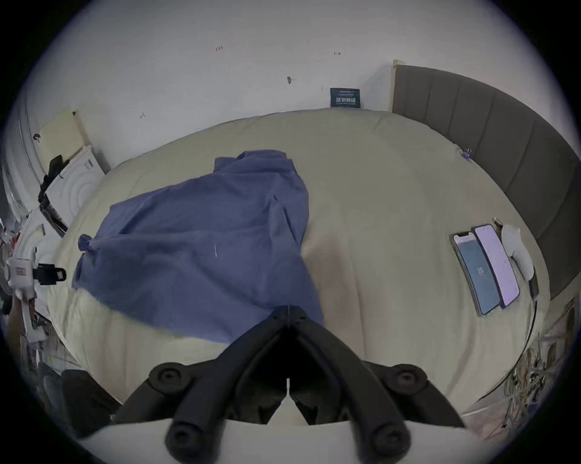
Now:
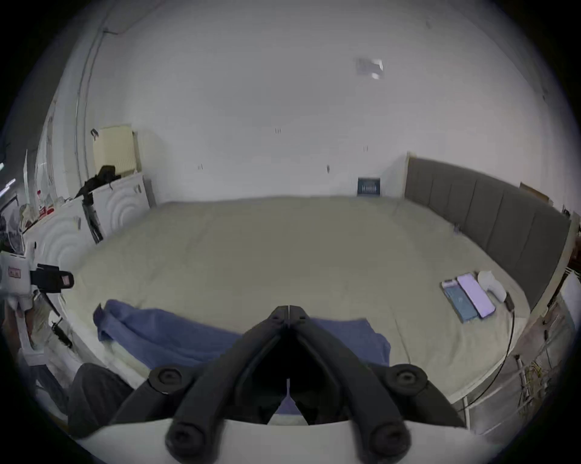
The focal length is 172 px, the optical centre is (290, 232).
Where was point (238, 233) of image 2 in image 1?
[164, 179]
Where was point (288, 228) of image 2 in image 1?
[222, 157]
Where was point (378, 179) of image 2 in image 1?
[356, 90]
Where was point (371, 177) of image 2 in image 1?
[348, 88]
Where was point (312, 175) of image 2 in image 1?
[270, 90]
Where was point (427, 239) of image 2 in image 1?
[427, 161]
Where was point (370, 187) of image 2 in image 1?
[347, 98]
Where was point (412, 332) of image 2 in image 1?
[393, 345]
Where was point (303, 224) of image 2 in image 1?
[244, 148]
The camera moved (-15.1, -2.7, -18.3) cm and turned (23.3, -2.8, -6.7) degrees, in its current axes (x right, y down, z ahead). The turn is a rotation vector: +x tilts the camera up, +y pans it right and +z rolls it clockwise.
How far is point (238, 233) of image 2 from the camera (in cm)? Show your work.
Match in image 1: (164, 179)
Lens distortion: too large to triangulate
Estimated depth ≈ 66.2 cm
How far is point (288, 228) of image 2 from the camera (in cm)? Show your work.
Match in image 1: (222, 157)
Lens distortion: too large to triangulate
Estimated depth ≈ 69.2 cm
